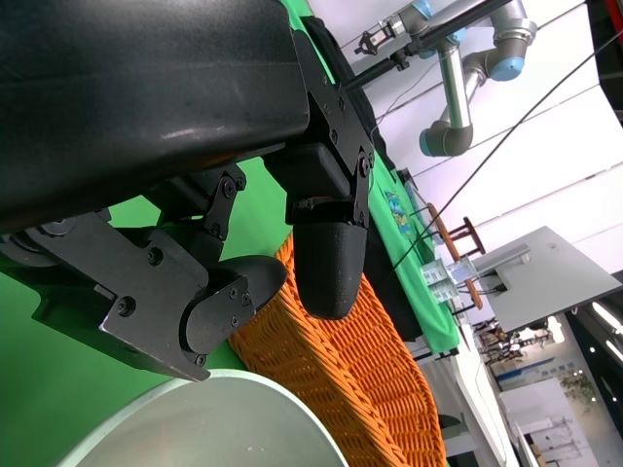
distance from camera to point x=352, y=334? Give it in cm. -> It's 44.5 centimetres away.
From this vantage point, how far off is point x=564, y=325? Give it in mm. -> Around 4713 millimetres.
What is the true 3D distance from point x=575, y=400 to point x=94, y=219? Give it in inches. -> Straight line: 247.9 inches.
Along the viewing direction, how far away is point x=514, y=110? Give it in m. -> Maybe 1.719 metres.
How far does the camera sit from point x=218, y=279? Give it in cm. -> The camera is 12.1 centimetres from point x=218, y=279.
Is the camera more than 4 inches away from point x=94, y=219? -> No
